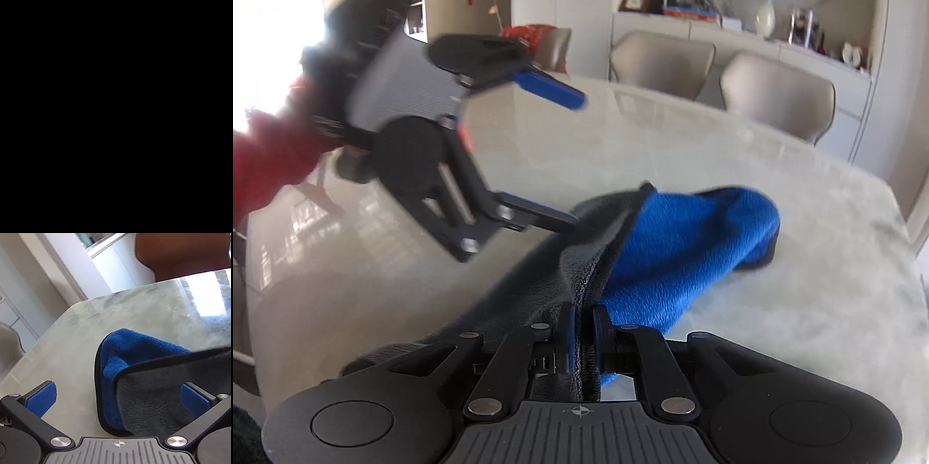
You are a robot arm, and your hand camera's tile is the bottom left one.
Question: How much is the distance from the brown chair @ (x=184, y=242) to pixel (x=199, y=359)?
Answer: ~75.3 cm

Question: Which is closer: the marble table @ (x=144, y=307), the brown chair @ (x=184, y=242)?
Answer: the marble table

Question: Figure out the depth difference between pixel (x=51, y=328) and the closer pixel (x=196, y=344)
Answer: ~41.4 cm

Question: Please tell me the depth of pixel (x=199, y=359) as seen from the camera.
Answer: ~15.3 cm

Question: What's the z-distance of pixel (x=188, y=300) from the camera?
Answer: ~33.9 cm

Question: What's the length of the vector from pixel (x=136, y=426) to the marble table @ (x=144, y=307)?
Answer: ~28.9 cm

